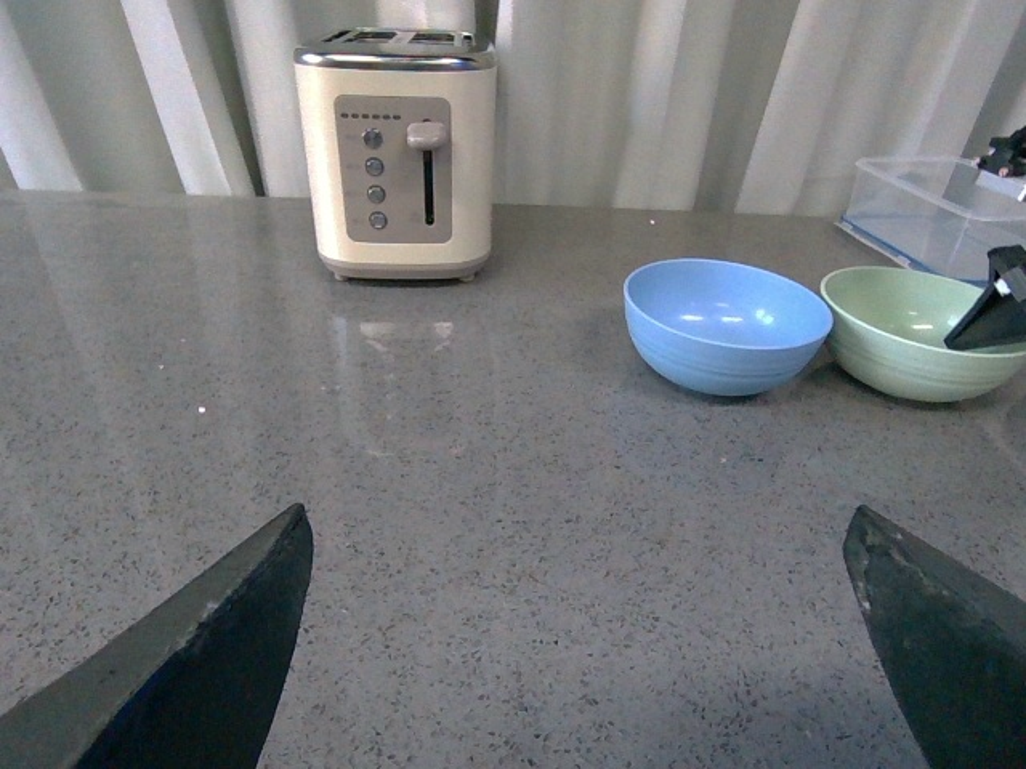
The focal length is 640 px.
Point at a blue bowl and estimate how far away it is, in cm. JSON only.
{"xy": [722, 327], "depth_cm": 47.6}
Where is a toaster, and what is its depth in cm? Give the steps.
Location: (396, 103)
Endpoints: (305, 152), (493, 154)
Size in pixels = √((493 − 305)² + (154 − 152)²) = 188 px
True size ≈ 14.5 cm
Distance from the camera = focal length × true size / size in pixels = 640 × 14.5 / 188 = 49.4 cm
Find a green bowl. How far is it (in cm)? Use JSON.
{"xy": [895, 313], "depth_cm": 48.6}
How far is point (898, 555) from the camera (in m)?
0.088
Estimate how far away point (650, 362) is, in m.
0.419
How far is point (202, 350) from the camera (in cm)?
45.1
